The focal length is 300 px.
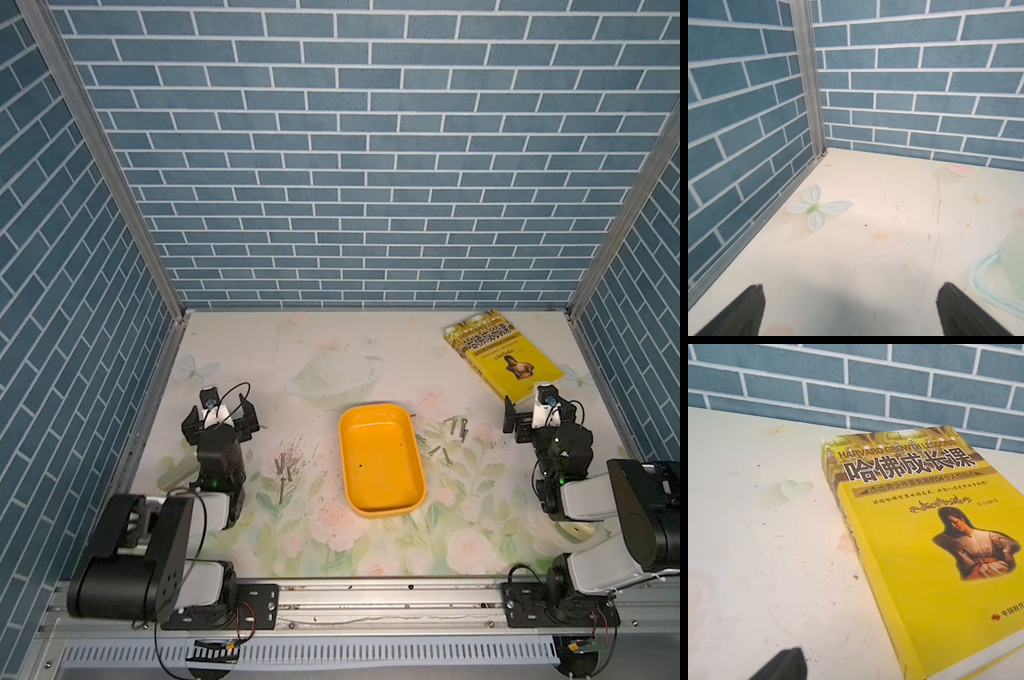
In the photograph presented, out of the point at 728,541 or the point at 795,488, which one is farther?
the point at 795,488

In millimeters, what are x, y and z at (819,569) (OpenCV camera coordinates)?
(-27, 45, 280)

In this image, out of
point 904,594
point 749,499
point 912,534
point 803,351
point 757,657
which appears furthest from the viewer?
point 803,351

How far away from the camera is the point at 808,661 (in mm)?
224

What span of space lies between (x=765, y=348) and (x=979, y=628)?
46.1cm

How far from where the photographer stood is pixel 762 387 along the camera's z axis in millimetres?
513

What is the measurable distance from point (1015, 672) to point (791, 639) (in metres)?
0.157

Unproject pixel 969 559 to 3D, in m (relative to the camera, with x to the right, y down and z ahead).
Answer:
(0.089, 0.036, 0.228)

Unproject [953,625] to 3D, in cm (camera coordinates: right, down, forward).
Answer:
(6.2, 6.7, 18.8)

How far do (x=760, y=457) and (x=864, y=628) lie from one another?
259 millimetres

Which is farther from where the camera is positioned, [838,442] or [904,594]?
[838,442]

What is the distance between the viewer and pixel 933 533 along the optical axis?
9.84 inches

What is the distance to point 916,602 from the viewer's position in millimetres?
203

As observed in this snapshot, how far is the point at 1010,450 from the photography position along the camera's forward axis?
0.454 meters

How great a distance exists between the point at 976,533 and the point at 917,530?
0.052 meters

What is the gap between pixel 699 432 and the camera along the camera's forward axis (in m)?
0.465

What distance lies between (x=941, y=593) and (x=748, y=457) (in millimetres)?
301

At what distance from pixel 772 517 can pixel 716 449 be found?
15.3 cm

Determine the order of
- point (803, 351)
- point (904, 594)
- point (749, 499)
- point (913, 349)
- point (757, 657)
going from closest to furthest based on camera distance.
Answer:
point (904, 594)
point (757, 657)
point (749, 499)
point (913, 349)
point (803, 351)

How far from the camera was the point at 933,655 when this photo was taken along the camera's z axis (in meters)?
0.176

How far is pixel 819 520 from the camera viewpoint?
0.326m

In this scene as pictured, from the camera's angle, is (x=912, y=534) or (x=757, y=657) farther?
(x=912, y=534)

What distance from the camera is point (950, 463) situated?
333 mm
